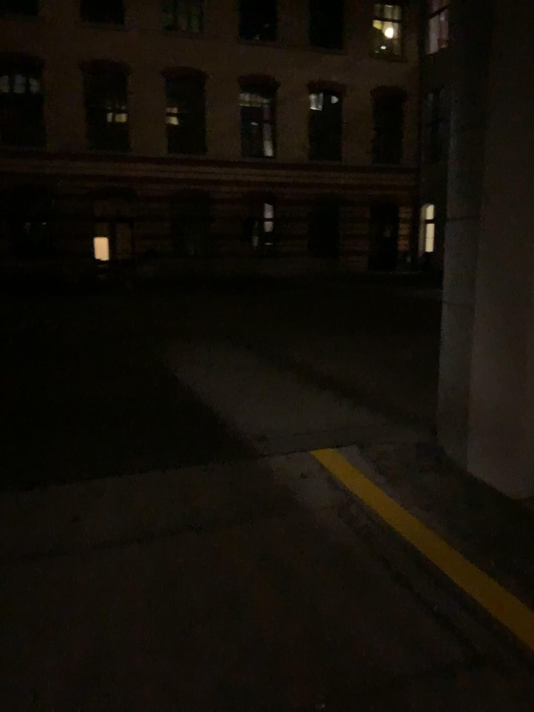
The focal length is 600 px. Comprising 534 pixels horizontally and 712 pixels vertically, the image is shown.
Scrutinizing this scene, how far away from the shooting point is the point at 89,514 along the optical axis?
300 cm

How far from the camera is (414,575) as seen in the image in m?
2.50

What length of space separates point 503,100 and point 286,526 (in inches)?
93.4

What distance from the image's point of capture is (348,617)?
2242 millimetres

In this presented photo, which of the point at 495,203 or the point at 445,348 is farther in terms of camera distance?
the point at 445,348

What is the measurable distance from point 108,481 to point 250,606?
4.61 feet

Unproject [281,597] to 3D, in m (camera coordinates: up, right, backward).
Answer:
(-0.98, 0.06, -2.35)

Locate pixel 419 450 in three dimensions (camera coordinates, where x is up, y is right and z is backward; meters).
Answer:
(-0.65, 0.98, -3.79)

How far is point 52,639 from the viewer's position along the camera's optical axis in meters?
2.11

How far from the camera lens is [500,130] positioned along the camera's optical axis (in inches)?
118

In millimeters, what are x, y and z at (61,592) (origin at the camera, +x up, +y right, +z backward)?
(-973, -815, -2371)

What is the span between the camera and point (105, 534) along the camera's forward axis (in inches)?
111

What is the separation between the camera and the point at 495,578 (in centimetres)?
244

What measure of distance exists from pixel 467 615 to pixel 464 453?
1.42 m

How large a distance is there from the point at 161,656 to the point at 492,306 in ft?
7.51

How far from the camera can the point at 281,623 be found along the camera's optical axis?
7.22 feet

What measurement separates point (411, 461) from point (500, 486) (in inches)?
23.2

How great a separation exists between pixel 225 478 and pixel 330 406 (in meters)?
1.64

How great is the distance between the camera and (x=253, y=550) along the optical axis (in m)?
2.68
